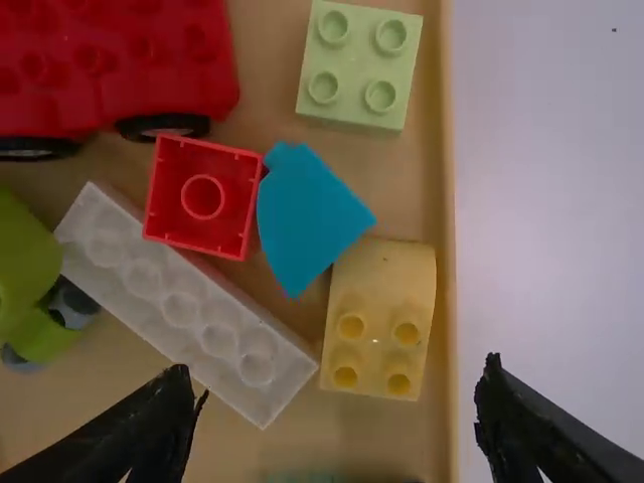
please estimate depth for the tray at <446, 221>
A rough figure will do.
13 cm
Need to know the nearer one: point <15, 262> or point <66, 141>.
point <15, 262>
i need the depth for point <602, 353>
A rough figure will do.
14 cm
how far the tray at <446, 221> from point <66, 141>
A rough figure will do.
13 cm
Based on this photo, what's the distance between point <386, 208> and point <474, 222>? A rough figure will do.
3 cm
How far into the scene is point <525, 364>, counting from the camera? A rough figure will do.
14 cm
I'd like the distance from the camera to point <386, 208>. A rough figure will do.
14 cm
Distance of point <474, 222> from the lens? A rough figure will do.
14 cm
